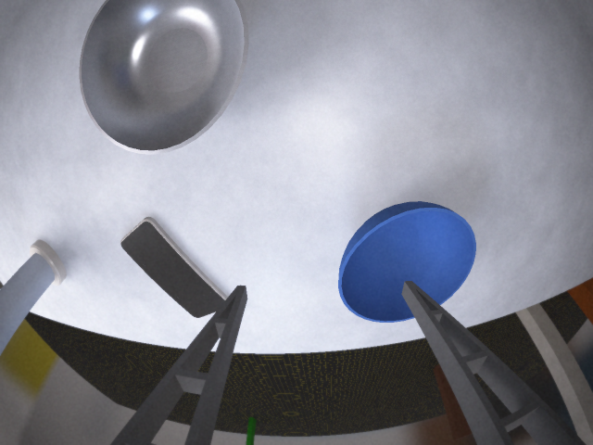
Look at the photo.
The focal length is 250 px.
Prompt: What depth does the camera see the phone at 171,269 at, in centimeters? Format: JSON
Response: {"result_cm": 26.9}

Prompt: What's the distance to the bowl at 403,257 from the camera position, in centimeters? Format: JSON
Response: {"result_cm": 25.8}

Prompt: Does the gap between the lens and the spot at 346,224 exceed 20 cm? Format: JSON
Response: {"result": true}

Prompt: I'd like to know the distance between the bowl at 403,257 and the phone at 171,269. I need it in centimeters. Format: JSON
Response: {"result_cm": 26.6}

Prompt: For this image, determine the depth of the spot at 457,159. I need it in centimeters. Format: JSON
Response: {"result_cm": 20.4}

